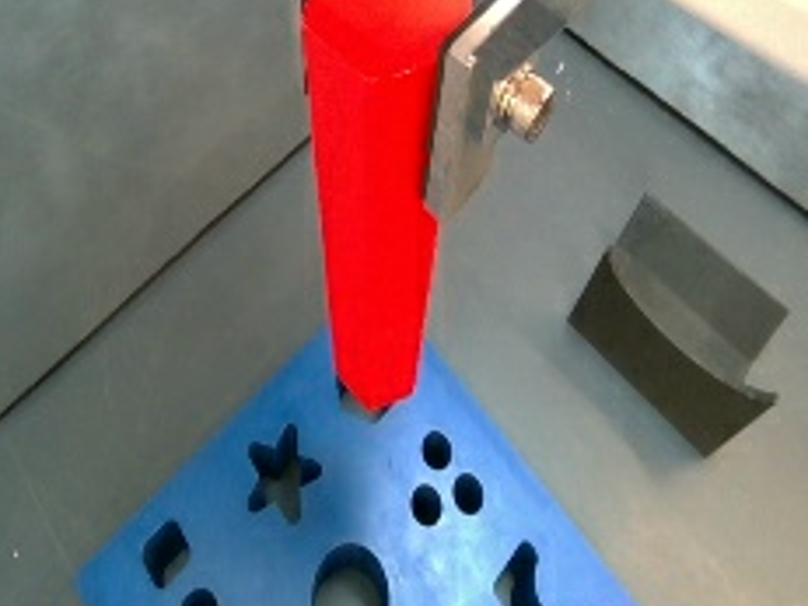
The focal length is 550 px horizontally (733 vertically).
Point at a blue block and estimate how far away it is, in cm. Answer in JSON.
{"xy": [400, 534], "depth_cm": 31.9}
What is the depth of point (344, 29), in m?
0.132
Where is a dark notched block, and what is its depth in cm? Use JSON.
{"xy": [683, 317], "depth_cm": 44.1}
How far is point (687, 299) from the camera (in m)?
0.445
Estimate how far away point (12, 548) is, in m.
0.352
